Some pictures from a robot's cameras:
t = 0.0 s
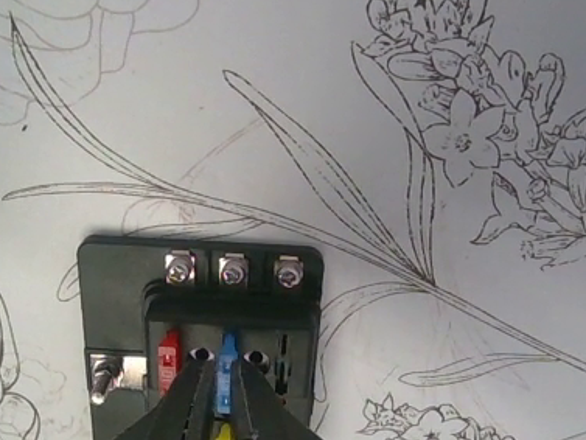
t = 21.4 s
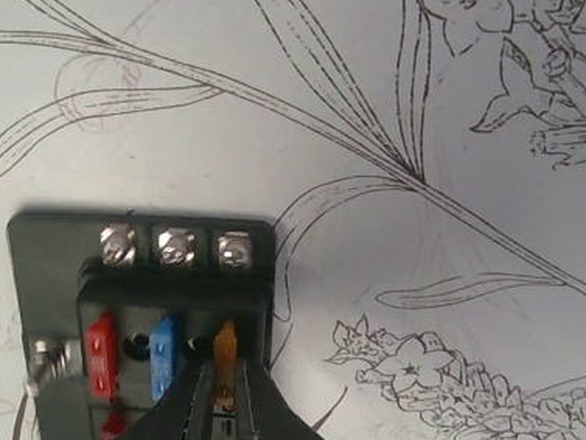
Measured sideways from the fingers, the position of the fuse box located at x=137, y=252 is 18 mm left.
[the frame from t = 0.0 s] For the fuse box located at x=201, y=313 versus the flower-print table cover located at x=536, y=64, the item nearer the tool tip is the fuse box.
